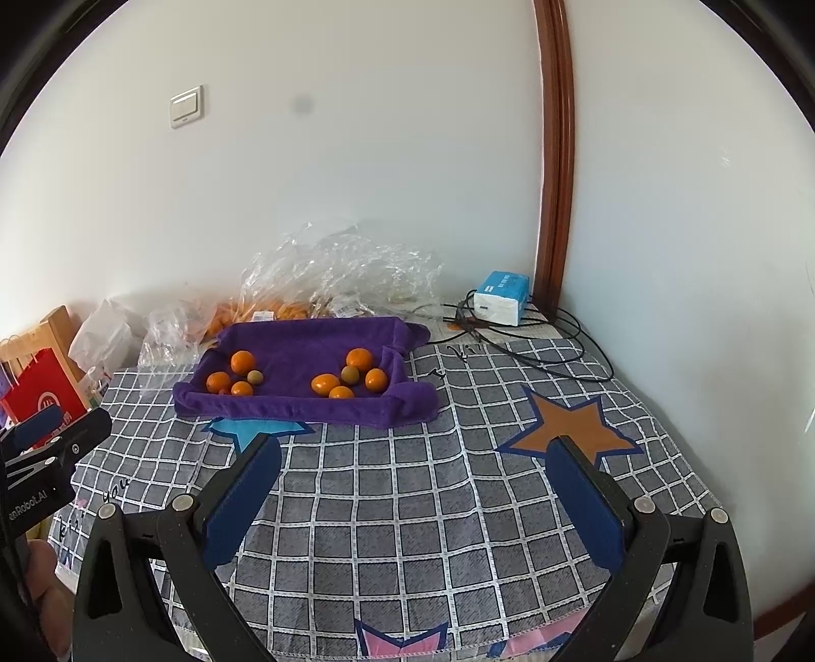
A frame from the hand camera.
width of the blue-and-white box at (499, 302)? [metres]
0.100 m
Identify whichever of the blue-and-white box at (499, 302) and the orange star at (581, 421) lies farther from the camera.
The blue-and-white box
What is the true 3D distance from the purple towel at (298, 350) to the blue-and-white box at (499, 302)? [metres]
0.374 m
